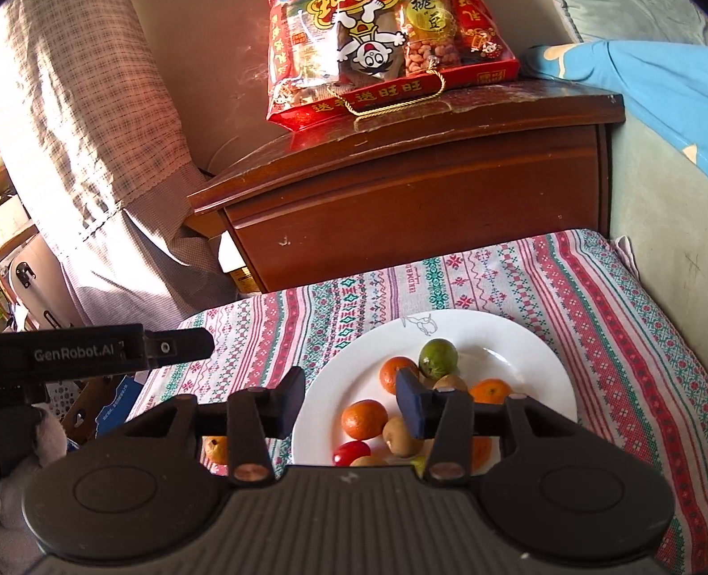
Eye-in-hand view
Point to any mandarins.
column 364, row 418

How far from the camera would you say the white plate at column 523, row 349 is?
23 centimeters

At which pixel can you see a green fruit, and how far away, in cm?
column 438, row 358, 23 centimeters

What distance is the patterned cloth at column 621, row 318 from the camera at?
22 centimeters

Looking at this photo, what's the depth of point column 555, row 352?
23 centimeters

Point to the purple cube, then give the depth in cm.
Purple cube not found

